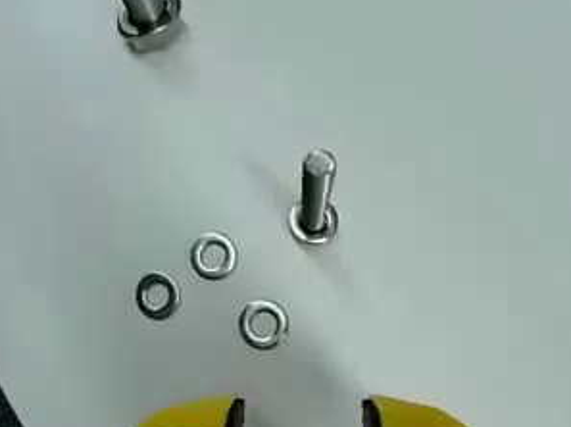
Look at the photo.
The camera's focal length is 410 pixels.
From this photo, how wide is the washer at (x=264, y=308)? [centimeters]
1.9 cm

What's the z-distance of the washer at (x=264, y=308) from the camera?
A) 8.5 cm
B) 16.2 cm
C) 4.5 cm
B)

